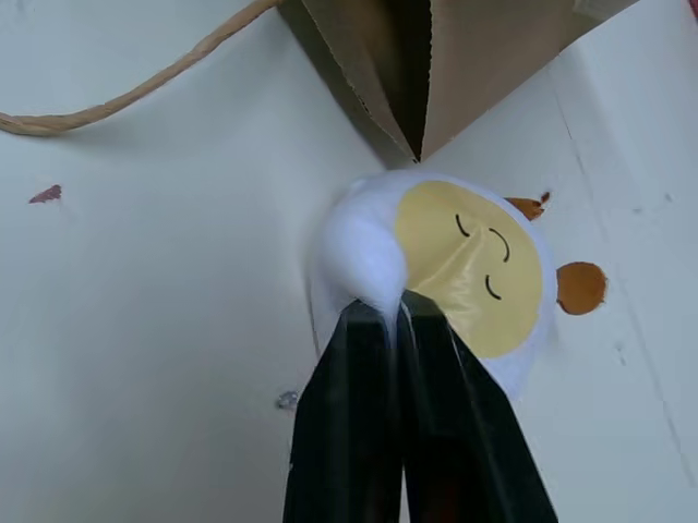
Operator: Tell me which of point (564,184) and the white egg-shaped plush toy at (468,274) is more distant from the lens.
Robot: I'd go with point (564,184).
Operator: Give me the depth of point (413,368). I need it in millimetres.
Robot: 69 mm from the camera.
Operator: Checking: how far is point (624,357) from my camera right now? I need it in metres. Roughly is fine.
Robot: Somewhere near 0.21 m.
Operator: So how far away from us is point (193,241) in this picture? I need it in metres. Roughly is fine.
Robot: Approximately 0.12 m.
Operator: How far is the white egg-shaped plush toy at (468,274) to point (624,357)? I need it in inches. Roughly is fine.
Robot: approx 6 in
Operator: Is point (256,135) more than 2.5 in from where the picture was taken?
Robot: yep
